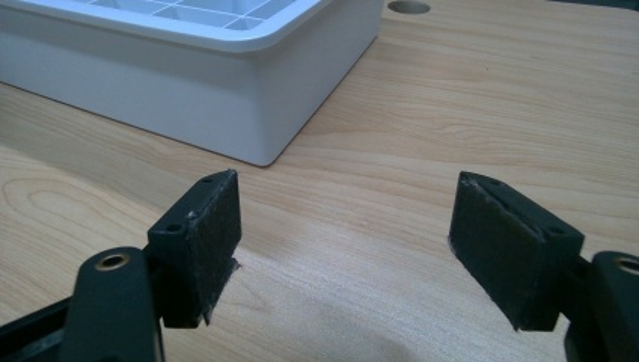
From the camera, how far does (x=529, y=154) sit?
20.3 cm

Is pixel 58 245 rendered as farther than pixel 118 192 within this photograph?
No

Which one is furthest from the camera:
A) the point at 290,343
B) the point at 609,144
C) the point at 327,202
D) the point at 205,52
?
the point at 609,144

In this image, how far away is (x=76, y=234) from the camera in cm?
16.2

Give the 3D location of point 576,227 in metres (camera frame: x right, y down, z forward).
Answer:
(0.131, 0.024, 0.165)

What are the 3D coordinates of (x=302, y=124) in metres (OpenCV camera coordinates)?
(-0.011, -0.037, 0.217)

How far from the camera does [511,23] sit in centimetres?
35.3

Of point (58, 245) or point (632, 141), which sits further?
point (632, 141)

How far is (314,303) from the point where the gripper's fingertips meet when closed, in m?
0.053

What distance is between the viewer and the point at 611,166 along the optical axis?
19.6cm

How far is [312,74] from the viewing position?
0.207m

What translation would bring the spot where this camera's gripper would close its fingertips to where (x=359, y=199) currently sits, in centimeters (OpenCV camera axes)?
(1.3, 0.4, 6.6)

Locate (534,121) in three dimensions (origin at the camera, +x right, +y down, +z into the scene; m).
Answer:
(0.151, -0.041, 0.228)

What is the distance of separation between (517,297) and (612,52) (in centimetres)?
35.4

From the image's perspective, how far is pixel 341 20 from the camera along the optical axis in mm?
225

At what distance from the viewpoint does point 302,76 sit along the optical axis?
19.4 centimetres

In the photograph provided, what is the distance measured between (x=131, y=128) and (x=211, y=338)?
0.524 feet

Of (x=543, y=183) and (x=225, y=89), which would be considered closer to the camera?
(x=225, y=89)

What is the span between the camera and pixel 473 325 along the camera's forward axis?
0.431ft

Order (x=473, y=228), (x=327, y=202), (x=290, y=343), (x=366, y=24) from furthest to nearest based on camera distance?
(x=366, y=24), (x=327, y=202), (x=290, y=343), (x=473, y=228)

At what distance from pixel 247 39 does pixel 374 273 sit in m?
0.116

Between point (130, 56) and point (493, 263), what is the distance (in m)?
0.197

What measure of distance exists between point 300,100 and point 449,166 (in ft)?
0.325

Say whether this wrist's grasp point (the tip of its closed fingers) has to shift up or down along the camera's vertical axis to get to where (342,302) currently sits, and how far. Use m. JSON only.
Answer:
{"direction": "down", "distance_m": 0.045}

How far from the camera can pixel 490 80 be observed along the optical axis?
0.267 metres

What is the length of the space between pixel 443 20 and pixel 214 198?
371 millimetres

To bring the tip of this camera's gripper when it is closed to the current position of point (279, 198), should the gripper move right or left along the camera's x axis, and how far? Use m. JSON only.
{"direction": "left", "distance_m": 0.030}
